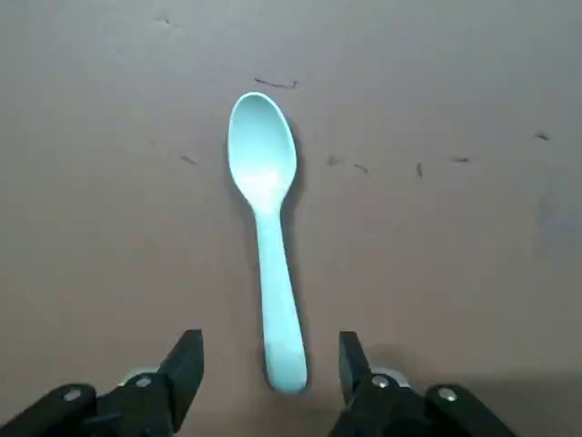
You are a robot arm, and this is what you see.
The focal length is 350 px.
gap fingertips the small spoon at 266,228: 2 in
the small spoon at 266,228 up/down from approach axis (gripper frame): 2 in up
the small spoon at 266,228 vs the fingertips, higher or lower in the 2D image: higher
